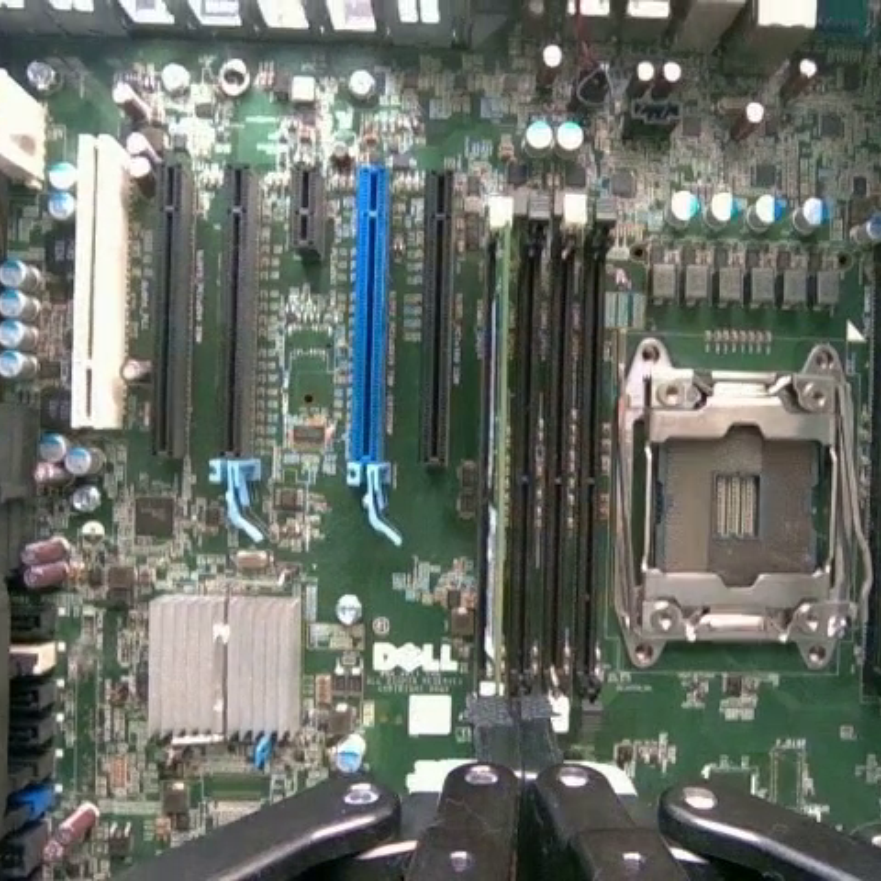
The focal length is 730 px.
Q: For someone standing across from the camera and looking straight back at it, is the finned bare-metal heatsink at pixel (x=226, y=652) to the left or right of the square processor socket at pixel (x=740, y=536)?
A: right
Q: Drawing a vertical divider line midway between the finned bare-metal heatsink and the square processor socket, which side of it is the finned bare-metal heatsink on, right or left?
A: left
